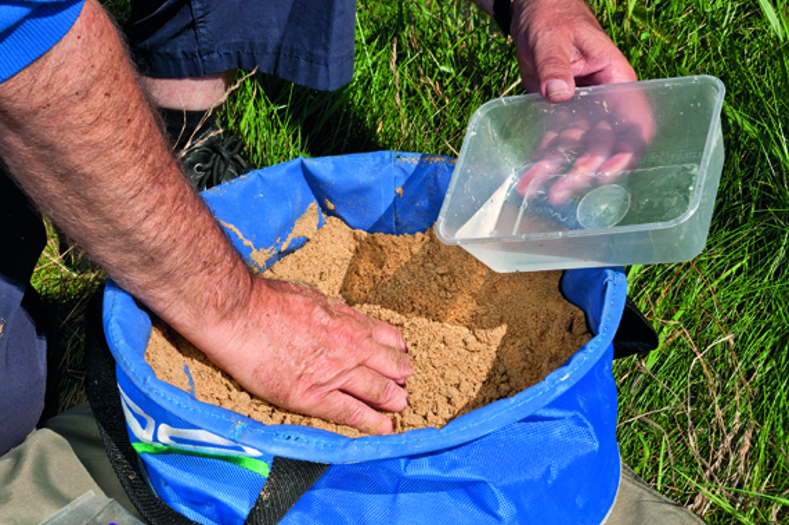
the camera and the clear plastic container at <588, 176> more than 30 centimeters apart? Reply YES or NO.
YES
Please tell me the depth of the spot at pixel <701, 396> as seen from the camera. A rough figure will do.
approx. 55 centimeters
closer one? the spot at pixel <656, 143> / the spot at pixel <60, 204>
the spot at pixel <60, 204>
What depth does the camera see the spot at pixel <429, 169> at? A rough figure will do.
approx. 57 centimeters
